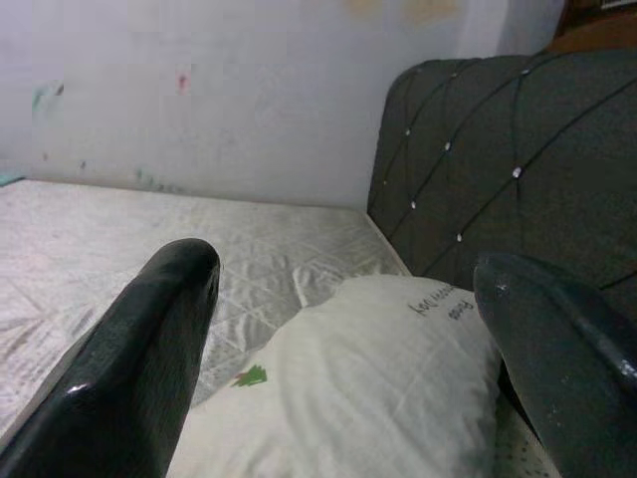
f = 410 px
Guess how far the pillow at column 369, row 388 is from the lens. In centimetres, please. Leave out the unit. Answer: 43.3
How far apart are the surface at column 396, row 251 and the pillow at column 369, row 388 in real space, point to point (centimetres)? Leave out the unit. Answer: 81.0
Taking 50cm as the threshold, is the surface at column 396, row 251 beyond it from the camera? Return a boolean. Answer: True
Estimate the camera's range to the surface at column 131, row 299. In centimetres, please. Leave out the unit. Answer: 7.1
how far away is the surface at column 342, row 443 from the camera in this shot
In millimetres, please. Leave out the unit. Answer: 374
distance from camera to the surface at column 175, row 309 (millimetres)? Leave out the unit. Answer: 74
